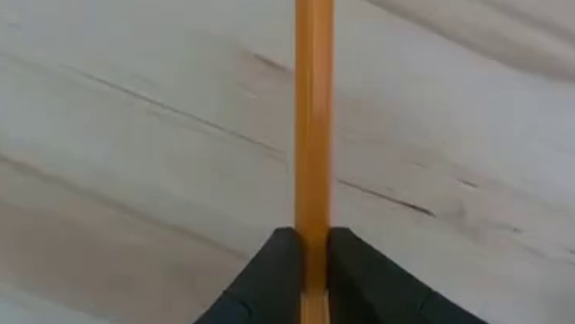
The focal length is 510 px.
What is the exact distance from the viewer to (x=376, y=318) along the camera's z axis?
7.4 centimetres

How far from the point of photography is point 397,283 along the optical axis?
7.9 cm

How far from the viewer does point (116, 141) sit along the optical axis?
0.136m

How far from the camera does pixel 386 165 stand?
141 mm

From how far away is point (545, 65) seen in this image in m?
0.137

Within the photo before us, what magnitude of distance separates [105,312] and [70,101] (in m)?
0.061

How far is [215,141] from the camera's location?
0.449 ft

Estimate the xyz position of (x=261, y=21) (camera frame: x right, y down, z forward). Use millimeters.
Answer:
(-7, -36, 131)

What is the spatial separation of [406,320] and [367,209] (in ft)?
0.248

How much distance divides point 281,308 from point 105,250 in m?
0.087

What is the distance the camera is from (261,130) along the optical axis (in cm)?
13.7

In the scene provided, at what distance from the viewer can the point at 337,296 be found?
95 millimetres

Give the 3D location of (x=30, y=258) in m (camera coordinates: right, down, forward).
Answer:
(-0.072, 0.027, 0.141)

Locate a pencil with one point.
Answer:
(311,60)

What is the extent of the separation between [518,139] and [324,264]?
0.229 feet
